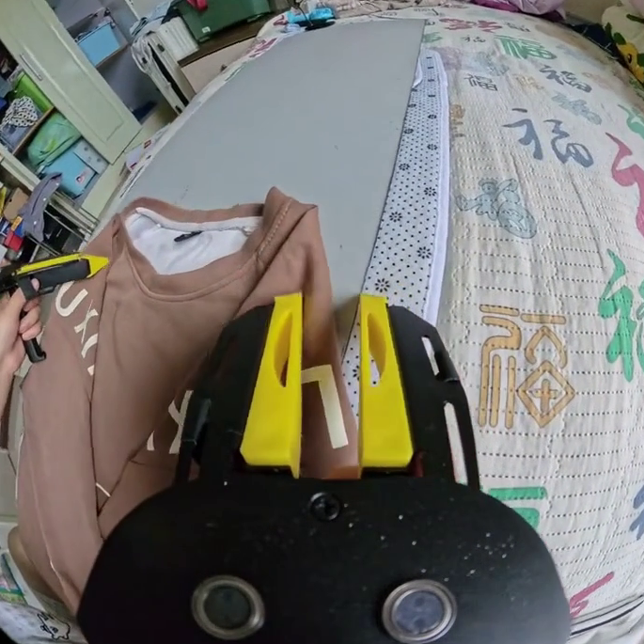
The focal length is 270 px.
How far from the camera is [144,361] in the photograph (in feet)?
0.787

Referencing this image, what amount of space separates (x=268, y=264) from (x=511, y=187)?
0.841 ft

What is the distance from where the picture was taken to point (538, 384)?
0.156 m

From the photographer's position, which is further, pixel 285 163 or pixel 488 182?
pixel 285 163

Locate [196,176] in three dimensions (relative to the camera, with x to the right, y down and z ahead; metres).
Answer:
(-0.197, -0.223, 0.349)

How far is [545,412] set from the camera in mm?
148

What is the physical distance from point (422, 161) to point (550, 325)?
0.683ft

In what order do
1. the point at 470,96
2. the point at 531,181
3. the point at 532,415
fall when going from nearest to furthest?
the point at 532,415, the point at 531,181, the point at 470,96

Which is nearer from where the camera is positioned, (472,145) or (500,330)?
(500,330)

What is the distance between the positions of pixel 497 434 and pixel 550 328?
0.304ft

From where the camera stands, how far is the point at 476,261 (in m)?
0.199

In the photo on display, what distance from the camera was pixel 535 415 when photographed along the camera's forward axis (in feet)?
0.495

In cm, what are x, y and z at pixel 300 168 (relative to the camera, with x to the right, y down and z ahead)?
(-2.7, -18.3, 28.7)

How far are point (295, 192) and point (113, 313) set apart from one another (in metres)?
0.275

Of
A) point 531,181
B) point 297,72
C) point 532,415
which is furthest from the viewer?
point 297,72

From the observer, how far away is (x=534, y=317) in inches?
6.73

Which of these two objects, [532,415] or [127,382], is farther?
[127,382]

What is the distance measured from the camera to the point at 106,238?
0.304 m

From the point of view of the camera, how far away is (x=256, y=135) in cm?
34.6

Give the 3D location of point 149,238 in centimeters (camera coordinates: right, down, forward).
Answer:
(-23.2, -10.8, 30.1)

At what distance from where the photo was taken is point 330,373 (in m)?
0.175

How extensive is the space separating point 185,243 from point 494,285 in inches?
12.65

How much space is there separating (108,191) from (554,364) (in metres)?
2.684
